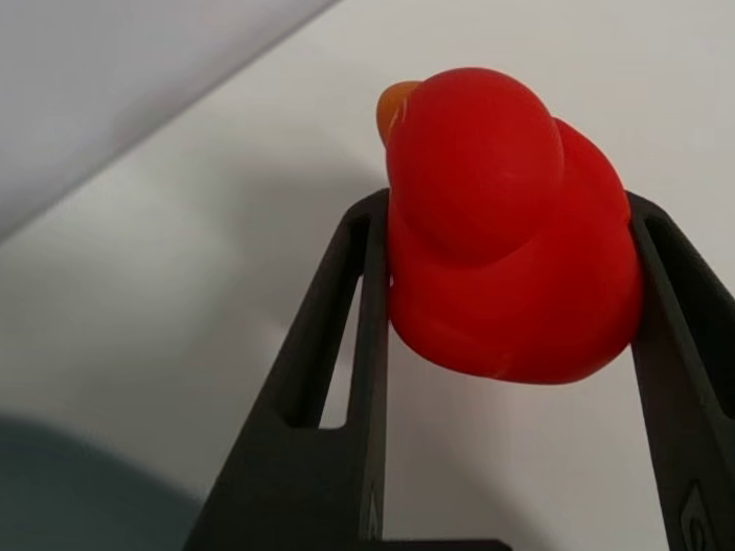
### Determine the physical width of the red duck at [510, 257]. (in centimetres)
About 3.8 centimetres, judging by the image.

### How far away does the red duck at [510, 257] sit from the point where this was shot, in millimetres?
I'd estimate 98 millimetres.

